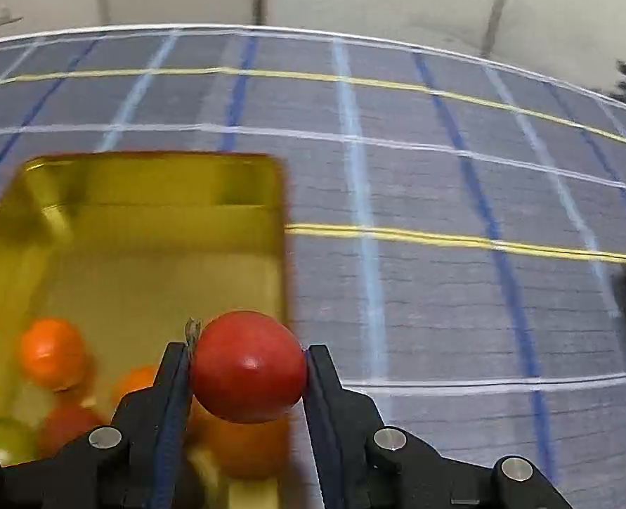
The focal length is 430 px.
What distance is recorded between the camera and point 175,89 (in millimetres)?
386

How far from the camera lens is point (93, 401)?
0.19 metres

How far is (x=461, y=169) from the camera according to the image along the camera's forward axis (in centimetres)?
35.4

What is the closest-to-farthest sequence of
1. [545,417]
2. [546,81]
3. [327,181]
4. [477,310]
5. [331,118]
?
[545,417] < [477,310] < [327,181] < [331,118] < [546,81]

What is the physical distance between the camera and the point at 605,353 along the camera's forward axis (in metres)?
0.25

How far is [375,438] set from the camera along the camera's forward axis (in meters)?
0.08

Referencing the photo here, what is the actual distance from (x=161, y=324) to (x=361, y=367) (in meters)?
0.11

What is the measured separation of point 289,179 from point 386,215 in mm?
76

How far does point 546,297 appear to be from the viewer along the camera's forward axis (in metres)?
0.28

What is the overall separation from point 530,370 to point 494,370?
0.03 m

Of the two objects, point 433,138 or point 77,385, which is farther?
point 433,138

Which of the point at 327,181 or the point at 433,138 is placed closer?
the point at 327,181

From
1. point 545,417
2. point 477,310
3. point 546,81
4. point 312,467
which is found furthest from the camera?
point 546,81

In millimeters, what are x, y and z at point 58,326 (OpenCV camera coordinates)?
(-123, 37, 182)

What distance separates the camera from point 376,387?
224 millimetres

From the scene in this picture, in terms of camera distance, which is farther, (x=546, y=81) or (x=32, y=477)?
(x=546, y=81)

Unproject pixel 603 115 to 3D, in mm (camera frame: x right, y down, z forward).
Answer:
(428, -190, 498)

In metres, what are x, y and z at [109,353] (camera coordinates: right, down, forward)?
(-0.109, 0.055, 0.212)

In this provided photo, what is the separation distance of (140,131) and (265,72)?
0.16 m

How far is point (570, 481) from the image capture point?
194 mm

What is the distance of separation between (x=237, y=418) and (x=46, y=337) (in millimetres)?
128

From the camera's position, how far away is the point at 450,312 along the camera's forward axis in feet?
0.85
